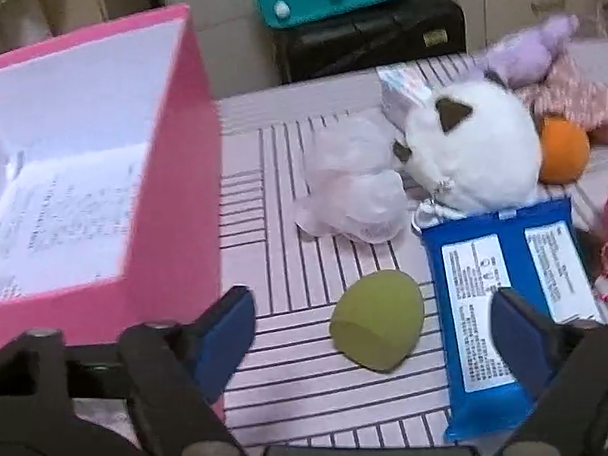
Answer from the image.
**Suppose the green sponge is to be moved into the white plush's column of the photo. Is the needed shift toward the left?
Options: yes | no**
no

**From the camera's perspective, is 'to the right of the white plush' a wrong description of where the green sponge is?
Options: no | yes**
yes

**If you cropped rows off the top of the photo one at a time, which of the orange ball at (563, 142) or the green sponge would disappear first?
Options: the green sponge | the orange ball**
the orange ball

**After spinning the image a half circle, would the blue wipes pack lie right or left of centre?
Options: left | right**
left

